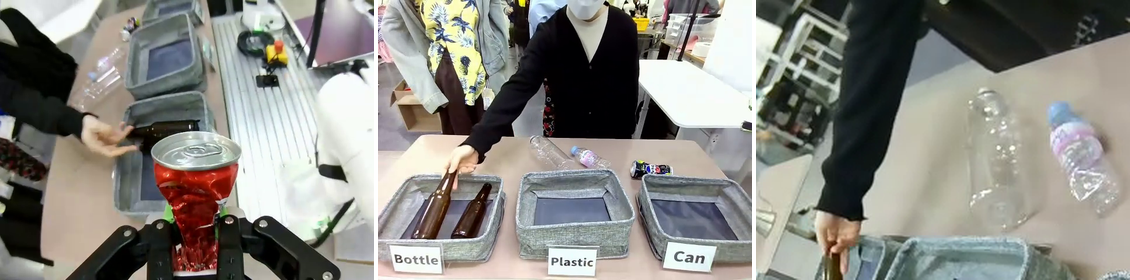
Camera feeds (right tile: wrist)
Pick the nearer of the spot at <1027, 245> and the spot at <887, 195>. The spot at <1027, 245>
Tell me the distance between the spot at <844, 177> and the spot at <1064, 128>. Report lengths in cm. 34.5 cm
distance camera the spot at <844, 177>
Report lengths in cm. 76.0 cm
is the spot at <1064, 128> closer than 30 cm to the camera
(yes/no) No
